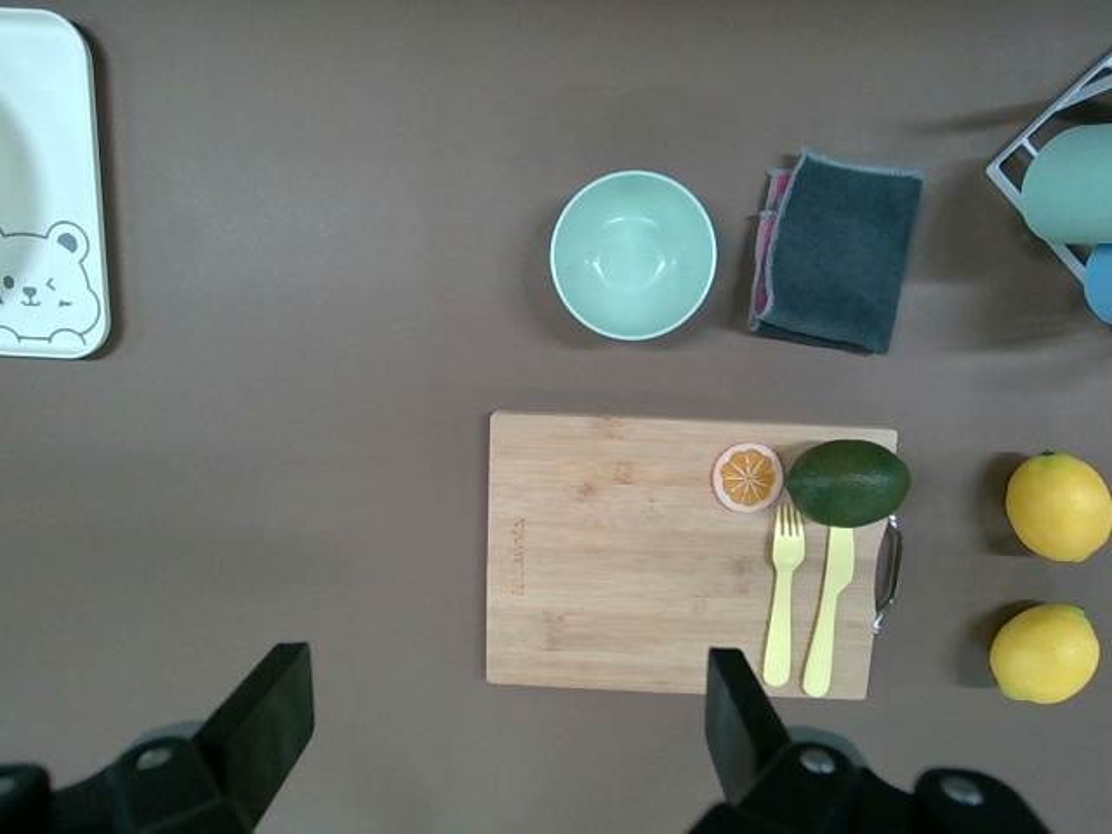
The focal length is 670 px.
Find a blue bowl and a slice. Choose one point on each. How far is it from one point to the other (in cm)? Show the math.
Blue bowl: at (635, 251), depth ≈ 51.9 cm
Slice: at (747, 476), depth ≈ 54.2 cm
Offset across the image ≈ 20.0 cm
Depth offset = 54.2 - 51.9 = 2.3 cm
Distance = √(offset across the image² + depth offset²) = √(20.0² + 2.3²) = 20.1 cm
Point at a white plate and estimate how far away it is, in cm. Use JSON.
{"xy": [52, 225], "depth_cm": 54.6}
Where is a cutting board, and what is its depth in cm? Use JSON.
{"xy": [622, 572], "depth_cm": 56.2}
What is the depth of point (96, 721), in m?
0.614
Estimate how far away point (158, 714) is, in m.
0.611
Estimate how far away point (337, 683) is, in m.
0.599
